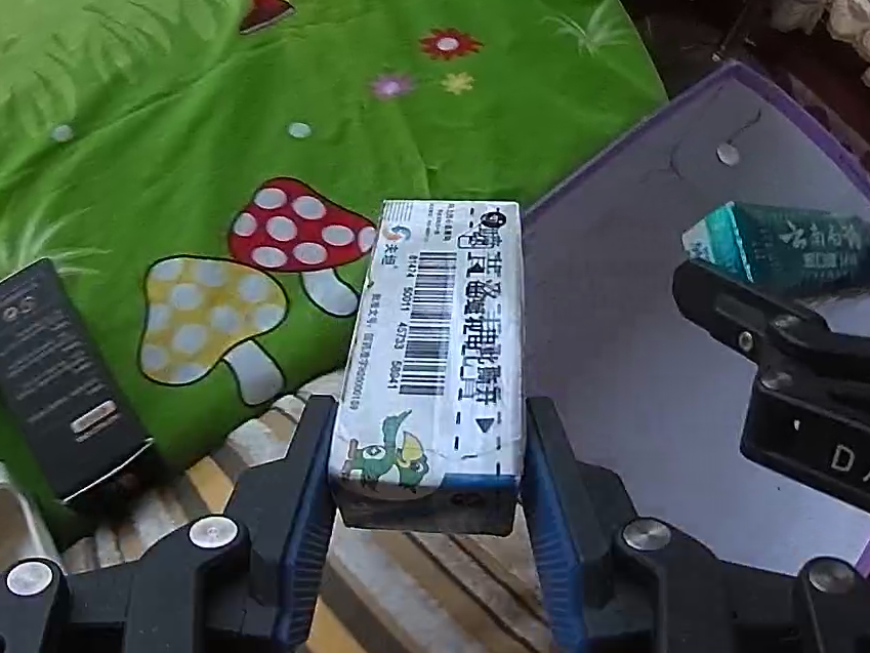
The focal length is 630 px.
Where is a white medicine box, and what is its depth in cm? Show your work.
Pixel: (438, 350)
Endpoints: (347, 361), (520, 368)
Apparent size = sqrt((520 - 347)^2 + (368 - 361)^2) = 173 px
Physical size: about 3.2 cm
Depth = focal length * physical size / apparent size = 630 * 3.2 / 173 = 11.7 cm
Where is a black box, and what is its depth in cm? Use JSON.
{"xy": [58, 380], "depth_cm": 18.0}
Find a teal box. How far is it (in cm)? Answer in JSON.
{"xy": [786, 247], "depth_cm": 16.1}
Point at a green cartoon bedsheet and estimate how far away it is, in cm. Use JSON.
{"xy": [79, 52], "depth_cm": 30.4}
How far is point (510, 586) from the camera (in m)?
0.15
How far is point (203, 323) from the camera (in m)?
0.24
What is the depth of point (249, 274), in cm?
25.6
